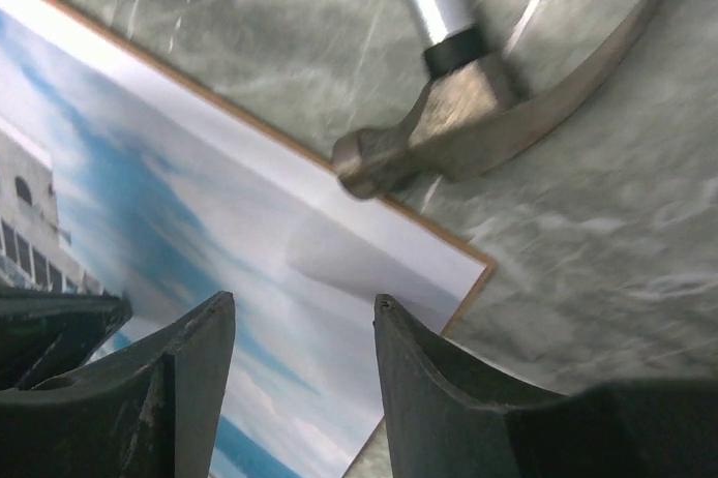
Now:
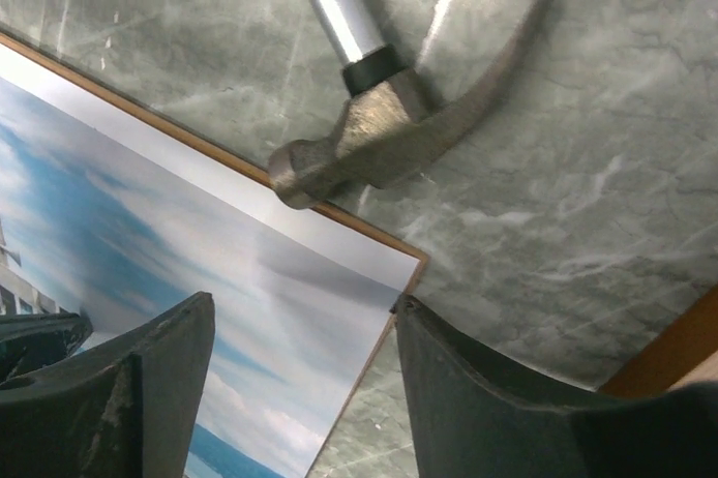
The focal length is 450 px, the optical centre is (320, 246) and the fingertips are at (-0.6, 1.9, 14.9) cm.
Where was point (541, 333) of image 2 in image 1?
[619, 357]
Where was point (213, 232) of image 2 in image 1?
[263, 221]
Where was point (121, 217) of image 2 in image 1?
[169, 202]
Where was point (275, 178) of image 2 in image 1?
[339, 165]
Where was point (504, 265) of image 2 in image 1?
[583, 277]
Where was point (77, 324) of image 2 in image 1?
[117, 306]
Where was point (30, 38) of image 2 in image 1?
[103, 18]
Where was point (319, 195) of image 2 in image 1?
[384, 186]
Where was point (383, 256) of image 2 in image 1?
[445, 258]
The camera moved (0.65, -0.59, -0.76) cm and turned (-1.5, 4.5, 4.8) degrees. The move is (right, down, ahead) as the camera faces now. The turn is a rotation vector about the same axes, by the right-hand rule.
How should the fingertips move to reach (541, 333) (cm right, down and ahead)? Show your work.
Match in image 1: (619, 357)
Lens distortion: small
Corrected for the turn = (619, 357) rotated by (1.5, -4.5, -4.8) degrees = (576, 317)
Disparity in x = 576 - 541 = 35 px
Pixels from centre = 576 - 320 = 256 px
Depth = (focal length * move right - pixels from centre * move ahead) / disparity = (450 * 0.65 - 256 * (-0.76)) / 35 = (292.5 - (-194.56)) / 35 = 487.06 / 35 = 13.9 cm
Right of the camera = (x - centre x) * depth / focal length = (541 - 320) * 13.9 / 450 = 6.8 cm
Down from the camera = (y - centre y) * depth / focal length = (333 - 246) * 13.9 / 450 = 2.7 cm
From the fingertips = (right, down, depth) - fingertips = (6.8, 2.7, 13.9) - (-0.6, 1.9, 14.9) = (7.4, 0.8, -1.0) cm
Would the fingertips close on that exact spot? no
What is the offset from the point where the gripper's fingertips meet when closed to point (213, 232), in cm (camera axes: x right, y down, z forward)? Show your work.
Match in image 1: (263, 221)
Lens distortion: small
Corrected for the turn = (263, 221) rotated by (1.5, -4.5, -4.8) degrees = (224, 215)
Disparity in y = 215 - 232 = -17 px
Pixels from centre = 215 - 246 = -31 px
Depth = (focal length * move down - pixels from centre * move ahead) / disparity = (450 * (-0.59) - (-31) * (-0.76)) / (-17) = (-265.5 - 23.56) / (-17) = -289.06 / (-17) = 17.0 cm
Right of the camera = (x - centre x) * depth / focal length = (213 - 320) * 17.0 / 450 = -4.0 cm
Down from the camera = (y - centre y) * depth / focal length = (232 - 246) * 17.0 / 450 = -0.5 cm
From the fingertips = (right, down, depth) - fingertips = (-4.0, -0.5, 17.0) - (-0.6, 1.9, 14.9) = (-3.4, -2.4, 2.1) cm
Would the fingertips close on that exact spot? no
